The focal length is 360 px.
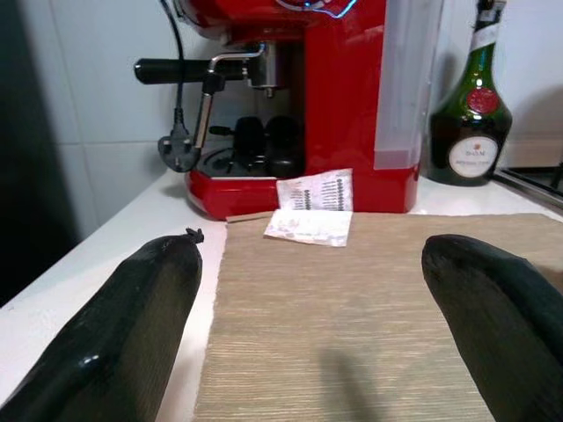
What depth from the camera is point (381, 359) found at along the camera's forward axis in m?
0.18

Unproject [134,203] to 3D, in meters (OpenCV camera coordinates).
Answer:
(-0.174, -0.008, 0.420)

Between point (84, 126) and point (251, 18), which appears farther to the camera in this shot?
point (84, 126)

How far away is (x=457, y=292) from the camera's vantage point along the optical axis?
0.08 metres

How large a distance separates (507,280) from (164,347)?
70 mm

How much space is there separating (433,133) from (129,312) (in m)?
0.49

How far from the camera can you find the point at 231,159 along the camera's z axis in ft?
1.47

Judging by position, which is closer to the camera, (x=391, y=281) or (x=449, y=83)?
(x=391, y=281)

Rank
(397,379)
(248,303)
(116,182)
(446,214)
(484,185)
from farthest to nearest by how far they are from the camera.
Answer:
1. (116,182)
2. (484,185)
3. (446,214)
4. (248,303)
5. (397,379)

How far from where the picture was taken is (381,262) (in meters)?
0.28

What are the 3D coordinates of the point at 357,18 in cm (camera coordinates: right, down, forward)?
(6.4, -16.3, 30.2)

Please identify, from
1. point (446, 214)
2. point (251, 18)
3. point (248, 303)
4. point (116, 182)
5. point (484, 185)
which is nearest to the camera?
point (248, 303)

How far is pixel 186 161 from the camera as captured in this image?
38.9 cm

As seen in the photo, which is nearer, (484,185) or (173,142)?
(173,142)

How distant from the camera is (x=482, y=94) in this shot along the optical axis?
43.9 cm

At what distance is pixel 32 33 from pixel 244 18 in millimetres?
378

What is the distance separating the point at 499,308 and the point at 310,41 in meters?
0.30

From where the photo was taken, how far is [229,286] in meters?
0.25

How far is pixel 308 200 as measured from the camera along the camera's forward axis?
34.9 cm

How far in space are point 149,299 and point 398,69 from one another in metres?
0.32

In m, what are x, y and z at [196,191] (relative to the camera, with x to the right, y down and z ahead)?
(-0.090, -0.020, 0.374)

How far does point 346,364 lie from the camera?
0.583ft

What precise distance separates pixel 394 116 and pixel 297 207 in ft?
0.41
